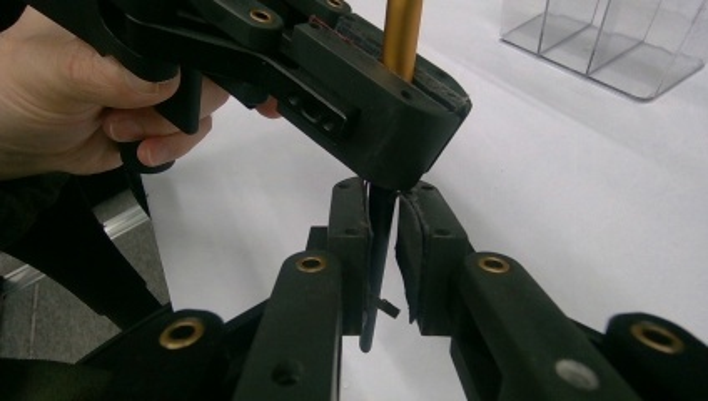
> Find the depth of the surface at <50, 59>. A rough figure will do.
Close to 11 cm.
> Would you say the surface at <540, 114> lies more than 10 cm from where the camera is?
Yes.
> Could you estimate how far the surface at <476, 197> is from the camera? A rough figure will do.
It's roughly 21 cm from the lens.
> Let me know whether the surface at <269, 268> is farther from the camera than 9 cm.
Yes.
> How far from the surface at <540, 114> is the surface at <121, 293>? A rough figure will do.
Roughly 50 cm.
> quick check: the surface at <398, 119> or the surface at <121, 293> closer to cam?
The surface at <398, 119> is closer.
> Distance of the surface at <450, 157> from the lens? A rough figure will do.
The surface at <450, 157> sits about 24 cm away.
